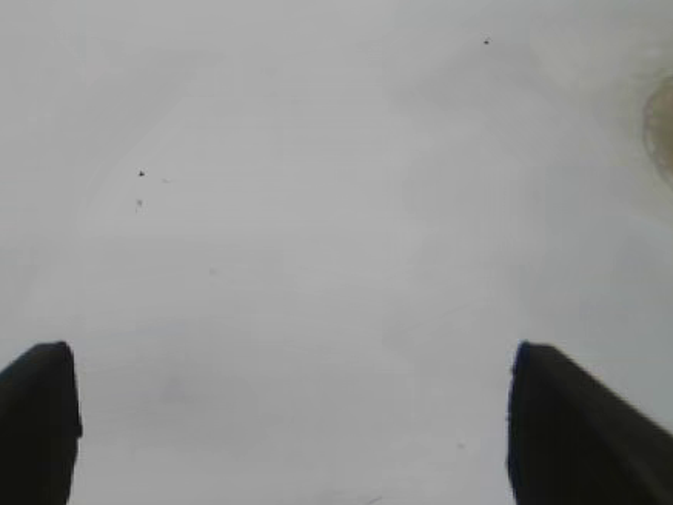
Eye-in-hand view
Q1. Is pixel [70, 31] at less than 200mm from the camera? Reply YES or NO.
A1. NO.

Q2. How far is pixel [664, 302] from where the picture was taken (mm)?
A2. 395mm.

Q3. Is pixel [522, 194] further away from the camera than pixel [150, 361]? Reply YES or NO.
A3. YES.

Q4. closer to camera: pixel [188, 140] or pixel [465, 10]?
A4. Pixel [188, 140].

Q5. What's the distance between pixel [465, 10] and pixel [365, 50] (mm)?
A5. 74mm.

